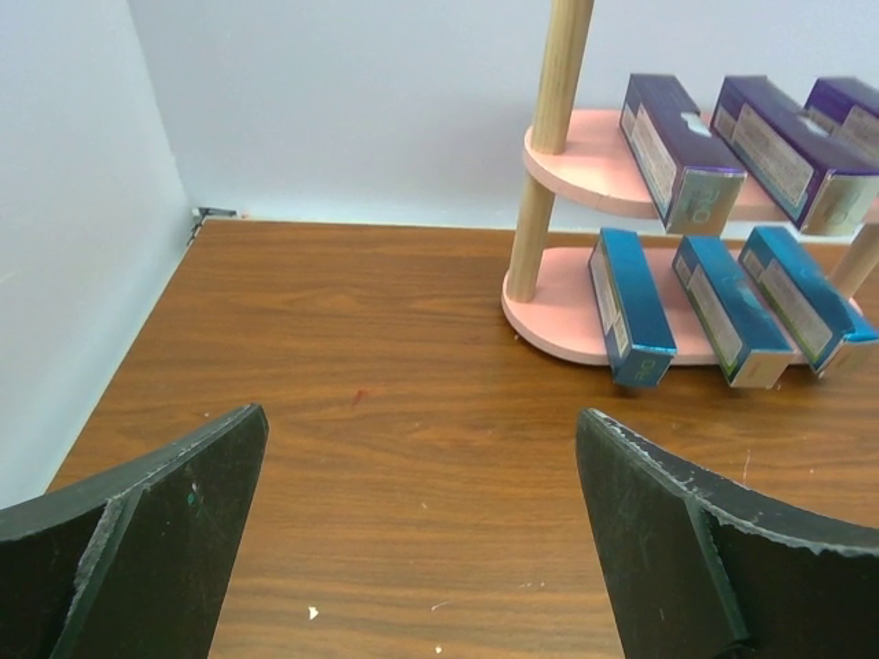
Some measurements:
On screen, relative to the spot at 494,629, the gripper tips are higher.
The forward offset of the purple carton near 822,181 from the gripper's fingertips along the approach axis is 8.9 inches.
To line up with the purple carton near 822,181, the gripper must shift right.
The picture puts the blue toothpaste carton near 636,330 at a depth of 18.4 inches.
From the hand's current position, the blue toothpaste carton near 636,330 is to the right.
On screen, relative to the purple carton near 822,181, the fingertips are lower.
